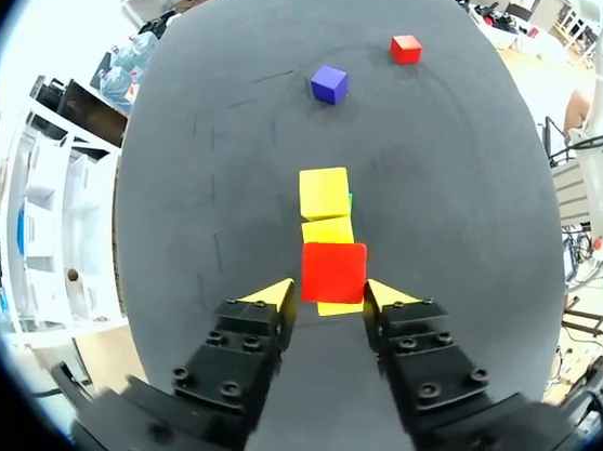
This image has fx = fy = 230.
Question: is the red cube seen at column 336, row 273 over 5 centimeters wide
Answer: no

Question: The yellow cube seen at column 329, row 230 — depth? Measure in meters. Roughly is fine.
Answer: Its depth is about 0.14 meters.

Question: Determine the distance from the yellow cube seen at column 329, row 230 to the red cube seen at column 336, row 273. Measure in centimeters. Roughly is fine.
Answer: Estimated: 4 centimeters.

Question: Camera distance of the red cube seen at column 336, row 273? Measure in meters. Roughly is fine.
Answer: Close to 0.10 meters.

